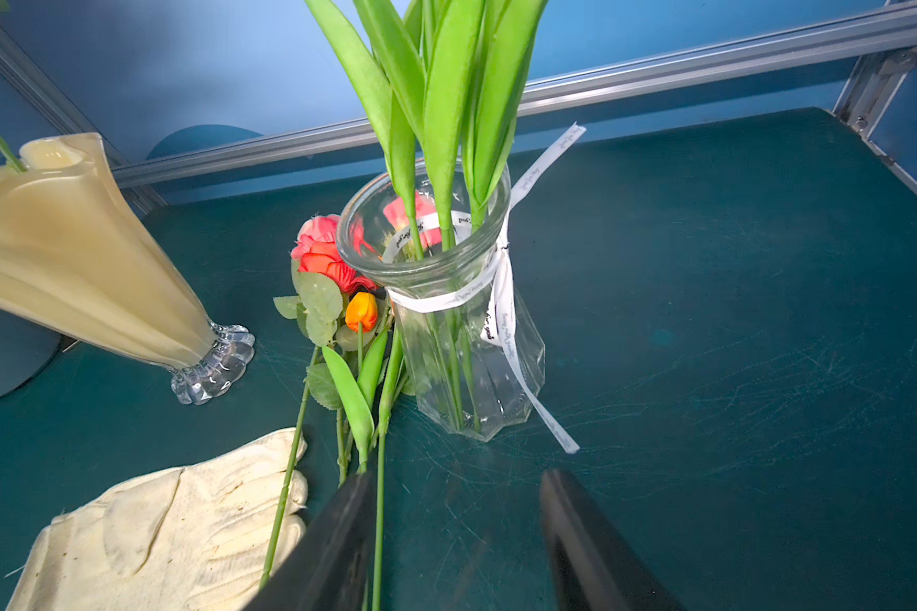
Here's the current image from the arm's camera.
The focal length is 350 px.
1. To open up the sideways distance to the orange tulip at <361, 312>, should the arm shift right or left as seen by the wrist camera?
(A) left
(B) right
B
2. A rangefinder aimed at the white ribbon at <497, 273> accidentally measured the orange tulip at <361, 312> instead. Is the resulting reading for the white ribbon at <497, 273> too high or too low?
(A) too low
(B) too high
B
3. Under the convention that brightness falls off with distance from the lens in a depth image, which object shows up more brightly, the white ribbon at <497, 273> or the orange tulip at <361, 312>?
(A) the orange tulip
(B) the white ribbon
B
